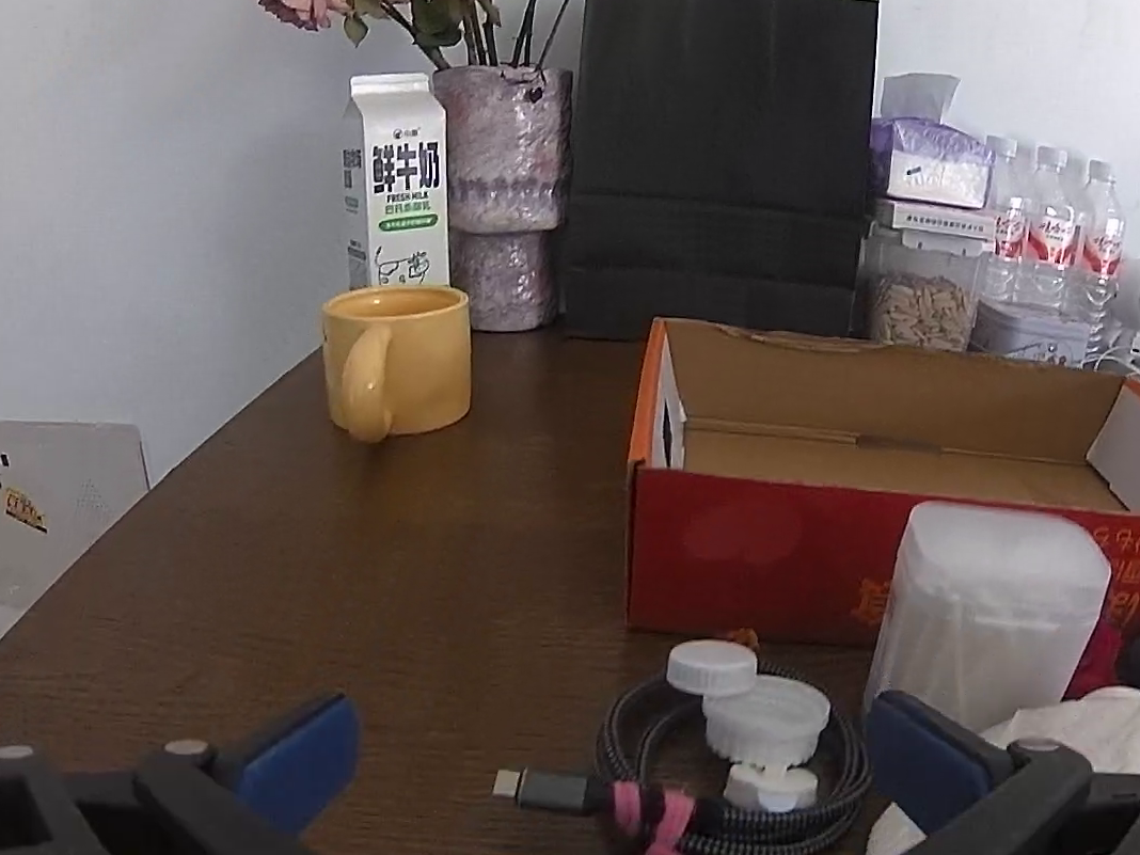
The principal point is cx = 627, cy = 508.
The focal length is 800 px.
Prompt: Estimate where the yellow mug is relative to the camera in 3D, returning x, y, z in metres with axes x forward, y left, z up.
Response: (0.451, 0.127, 0.091)

